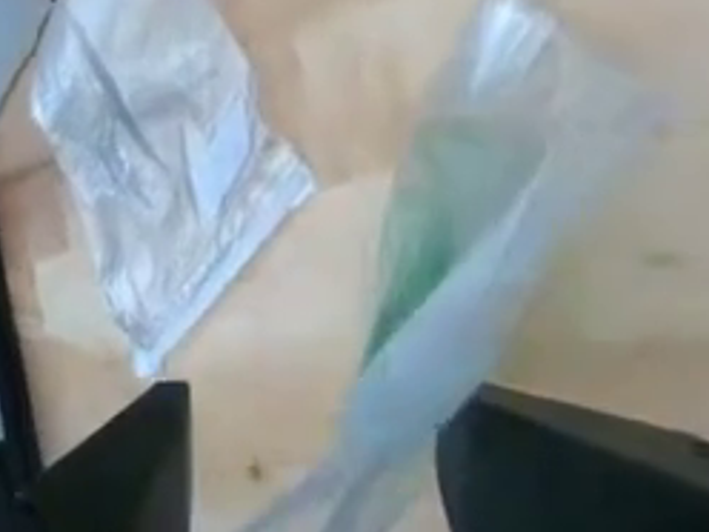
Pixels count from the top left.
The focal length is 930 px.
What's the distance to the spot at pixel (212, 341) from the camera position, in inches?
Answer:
Roughly 13.4 inches.
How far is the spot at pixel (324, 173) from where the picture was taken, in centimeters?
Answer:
I'd estimate 26.6 centimeters.
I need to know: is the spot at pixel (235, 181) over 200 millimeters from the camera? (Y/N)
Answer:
Y
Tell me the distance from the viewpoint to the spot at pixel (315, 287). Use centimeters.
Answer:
The depth is 28.1 centimeters.
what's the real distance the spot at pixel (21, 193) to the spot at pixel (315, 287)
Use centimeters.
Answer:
My estimate is 27.8 centimeters.
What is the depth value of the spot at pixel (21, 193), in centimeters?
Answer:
Depth: 49.4 centimeters.
